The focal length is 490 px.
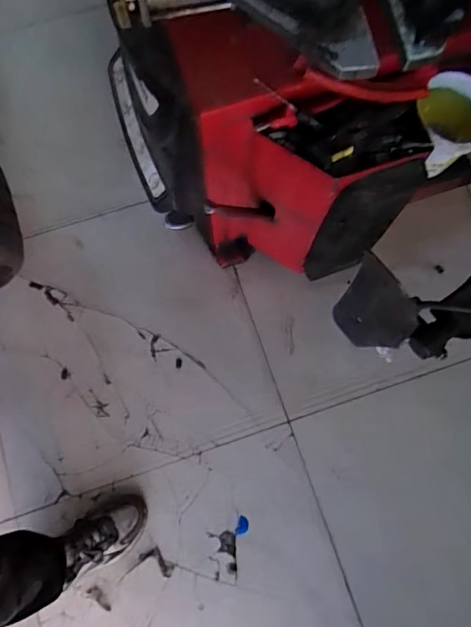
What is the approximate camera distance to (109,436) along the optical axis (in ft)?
3.549

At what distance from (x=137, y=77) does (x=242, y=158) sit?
0.215 m

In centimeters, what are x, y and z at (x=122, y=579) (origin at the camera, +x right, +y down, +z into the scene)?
(-23.0, 54.0, 100.7)

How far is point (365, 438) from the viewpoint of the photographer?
1054mm

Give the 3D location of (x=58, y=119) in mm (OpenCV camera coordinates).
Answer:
(-457, -500, 1241)

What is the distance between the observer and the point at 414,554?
96.6 centimetres

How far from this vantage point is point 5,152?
4.105 feet

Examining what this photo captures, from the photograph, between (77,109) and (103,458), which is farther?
(77,109)

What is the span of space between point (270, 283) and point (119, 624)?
2.544ft

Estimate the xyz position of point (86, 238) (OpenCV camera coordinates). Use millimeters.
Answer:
(-363, -185, 1184)

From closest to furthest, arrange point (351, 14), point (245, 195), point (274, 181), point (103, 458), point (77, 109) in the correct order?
point (351, 14)
point (274, 181)
point (245, 195)
point (103, 458)
point (77, 109)

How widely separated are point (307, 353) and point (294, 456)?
0.227 m

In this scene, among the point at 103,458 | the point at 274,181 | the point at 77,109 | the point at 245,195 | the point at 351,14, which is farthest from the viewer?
the point at 77,109

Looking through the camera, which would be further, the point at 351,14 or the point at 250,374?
the point at 250,374

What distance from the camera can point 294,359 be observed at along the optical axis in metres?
1.125

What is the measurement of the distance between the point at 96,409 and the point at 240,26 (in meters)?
0.816

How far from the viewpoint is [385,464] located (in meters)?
1.031

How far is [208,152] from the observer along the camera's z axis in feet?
2.508

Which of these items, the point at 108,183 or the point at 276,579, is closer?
the point at 276,579

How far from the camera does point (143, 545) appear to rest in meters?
1.015

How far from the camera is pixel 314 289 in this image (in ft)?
3.705

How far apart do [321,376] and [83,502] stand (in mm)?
582

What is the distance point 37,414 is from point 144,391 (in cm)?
24.2
